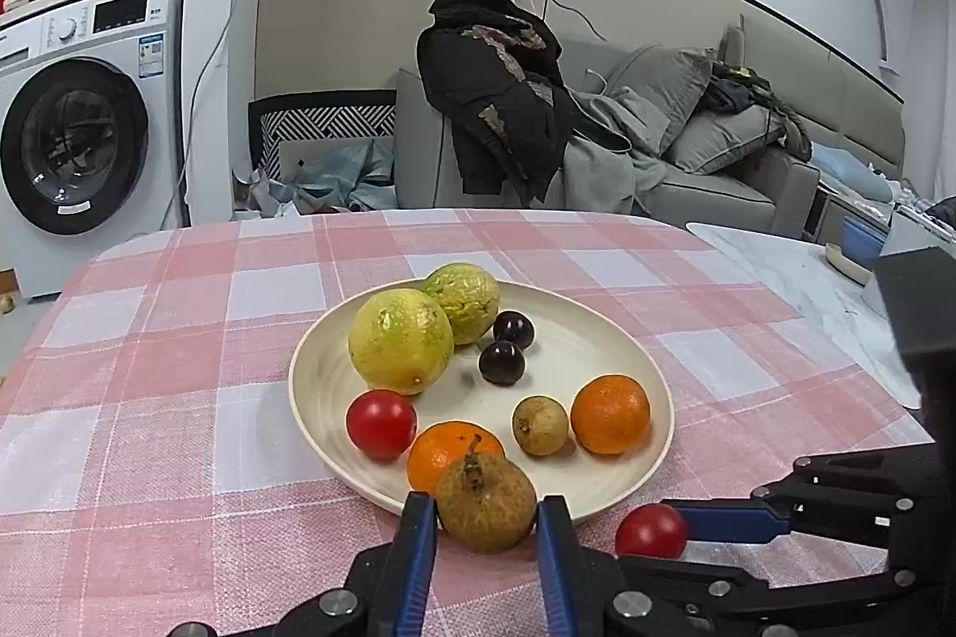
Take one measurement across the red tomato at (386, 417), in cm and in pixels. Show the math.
Physical size ≈ 2.9 cm
Endpoints: (358, 446), (405, 399)
Apparent size = sqrt((405 - 358)^2 + (446 - 399)^2) = 66 px
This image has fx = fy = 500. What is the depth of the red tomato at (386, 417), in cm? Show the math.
Distance from the camera = focal length * physical size / apparent size = 500 * 2.9 / 66 = 22.0 cm
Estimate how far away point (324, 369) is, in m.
0.254
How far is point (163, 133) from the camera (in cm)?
92.4
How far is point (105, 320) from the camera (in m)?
0.282
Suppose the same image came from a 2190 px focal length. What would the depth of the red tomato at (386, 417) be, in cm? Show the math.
Distance from the camera = focal length * physical size / apparent size = 2190 * 2.9 / 66 = 96.2 cm
